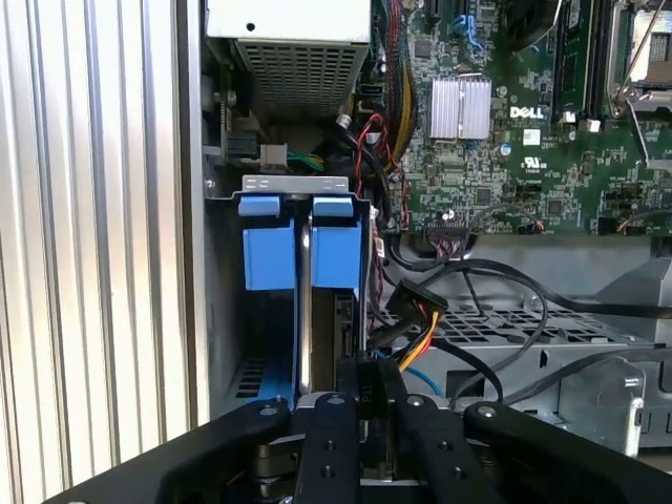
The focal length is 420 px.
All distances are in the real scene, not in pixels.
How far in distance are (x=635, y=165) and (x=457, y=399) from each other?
0.243 metres

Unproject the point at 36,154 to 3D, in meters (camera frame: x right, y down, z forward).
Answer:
(-0.230, -0.078, 0.314)

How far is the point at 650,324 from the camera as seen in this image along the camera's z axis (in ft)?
0.845

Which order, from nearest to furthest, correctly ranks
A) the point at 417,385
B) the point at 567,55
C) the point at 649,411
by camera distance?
the point at 417,385, the point at 649,411, the point at 567,55

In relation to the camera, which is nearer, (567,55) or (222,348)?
(222,348)

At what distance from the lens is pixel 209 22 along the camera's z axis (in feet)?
0.509

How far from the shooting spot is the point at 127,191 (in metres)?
0.323

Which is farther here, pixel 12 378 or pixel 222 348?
pixel 12 378

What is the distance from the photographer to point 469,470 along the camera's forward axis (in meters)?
0.080

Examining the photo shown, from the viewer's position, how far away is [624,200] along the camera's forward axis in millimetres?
327

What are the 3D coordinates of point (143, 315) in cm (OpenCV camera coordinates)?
(-15.8, 4.8, 33.7)

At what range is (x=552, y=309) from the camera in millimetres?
320

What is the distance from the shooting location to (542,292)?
0.329 meters

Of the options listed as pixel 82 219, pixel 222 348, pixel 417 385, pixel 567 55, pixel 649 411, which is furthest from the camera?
pixel 82 219

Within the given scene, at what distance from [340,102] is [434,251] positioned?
138 mm

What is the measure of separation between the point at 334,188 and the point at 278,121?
14.9 cm

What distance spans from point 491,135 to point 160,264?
0.278 meters

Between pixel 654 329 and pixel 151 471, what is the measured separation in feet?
0.959

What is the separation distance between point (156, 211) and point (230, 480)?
0.896ft

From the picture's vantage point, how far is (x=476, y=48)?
30.1 cm

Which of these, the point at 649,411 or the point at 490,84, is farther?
the point at 490,84

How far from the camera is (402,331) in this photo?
200mm

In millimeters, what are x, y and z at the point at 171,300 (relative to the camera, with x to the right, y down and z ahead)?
(-134, 35, 337)
